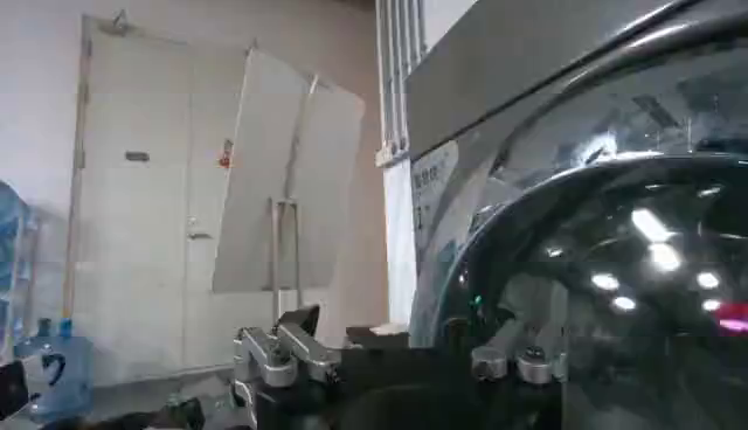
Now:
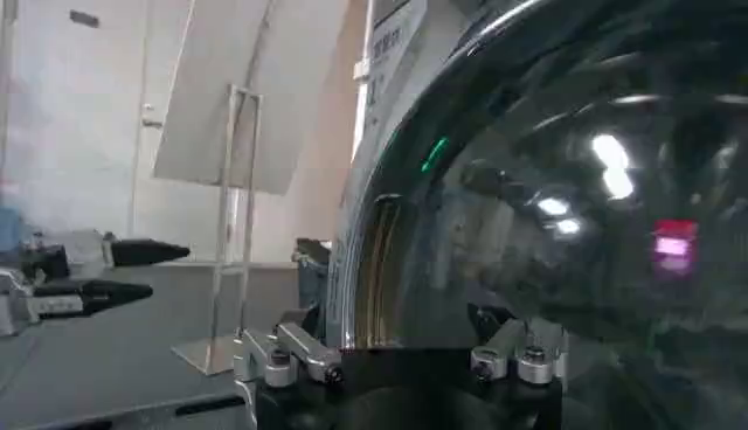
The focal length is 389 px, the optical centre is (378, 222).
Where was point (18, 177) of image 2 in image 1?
[85, 304]
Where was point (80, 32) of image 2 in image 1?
[133, 168]
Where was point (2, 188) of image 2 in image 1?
[73, 317]
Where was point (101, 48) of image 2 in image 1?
[150, 177]
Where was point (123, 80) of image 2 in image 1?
[170, 201]
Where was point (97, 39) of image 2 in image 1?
[147, 172]
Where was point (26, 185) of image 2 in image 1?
[92, 311]
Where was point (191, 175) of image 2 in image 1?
[244, 286]
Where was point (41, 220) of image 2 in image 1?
[107, 344]
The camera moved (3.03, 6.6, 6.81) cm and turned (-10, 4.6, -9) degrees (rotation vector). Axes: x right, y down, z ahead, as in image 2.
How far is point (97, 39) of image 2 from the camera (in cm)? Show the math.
In image 1: (147, 172)
Lens distortion: small
Without the rotation = (147, 172) rotated by (10, -4.6, 9) degrees = (107, 53)
Parallax in y = 53 − 39 = 14 px
Pixels from centre = 53 − 222 = -169 px
Depth = (focal length × move down − pixels from centre × move ahead) / parallax = (389 × 6.6 − (-169) × 6.81) / 14 = (2567.4 − (-1150.89)) / 14 = 3718.29 / 14 = 265.6 cm
